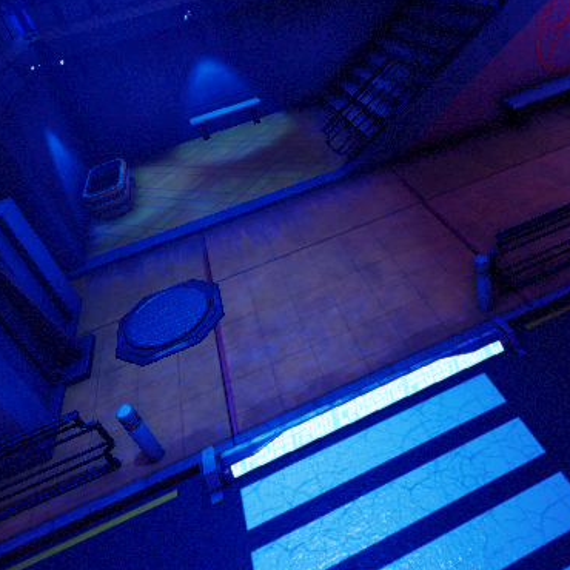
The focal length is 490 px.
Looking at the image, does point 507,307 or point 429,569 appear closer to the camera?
point 429,569

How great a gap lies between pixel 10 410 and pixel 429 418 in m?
5.86

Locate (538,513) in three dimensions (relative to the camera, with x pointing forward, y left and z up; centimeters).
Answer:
(574, -294, -260)

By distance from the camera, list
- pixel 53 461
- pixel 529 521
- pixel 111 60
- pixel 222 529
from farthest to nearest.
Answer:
pixel 111 60 > pixel 53 461 > pixel 222 529 > pixel 529 521

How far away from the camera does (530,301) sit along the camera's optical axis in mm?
7708

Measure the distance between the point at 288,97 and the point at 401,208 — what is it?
28.5 feet

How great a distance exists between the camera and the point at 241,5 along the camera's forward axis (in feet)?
50.0

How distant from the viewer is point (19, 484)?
8377 millimetres

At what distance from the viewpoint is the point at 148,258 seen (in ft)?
40.4

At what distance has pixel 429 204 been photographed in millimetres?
10608

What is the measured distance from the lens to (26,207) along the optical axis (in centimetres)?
1151

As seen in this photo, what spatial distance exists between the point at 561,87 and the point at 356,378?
9.83 metres

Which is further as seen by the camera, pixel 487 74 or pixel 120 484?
pixel 487 74

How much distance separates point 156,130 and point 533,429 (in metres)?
15.0

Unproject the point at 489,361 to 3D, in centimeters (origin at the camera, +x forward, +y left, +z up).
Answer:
(740, -314, -114)

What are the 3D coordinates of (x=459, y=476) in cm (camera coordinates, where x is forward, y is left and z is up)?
(635, -223, -237)

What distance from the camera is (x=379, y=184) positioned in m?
11.9

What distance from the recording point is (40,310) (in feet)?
30.3

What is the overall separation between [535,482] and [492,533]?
2.65ft

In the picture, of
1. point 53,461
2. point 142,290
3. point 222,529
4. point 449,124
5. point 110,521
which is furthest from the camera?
point 449,124

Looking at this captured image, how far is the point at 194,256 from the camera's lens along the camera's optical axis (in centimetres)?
1178

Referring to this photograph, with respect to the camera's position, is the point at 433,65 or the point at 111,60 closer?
the point at 433,65

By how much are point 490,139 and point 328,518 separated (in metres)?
9.87
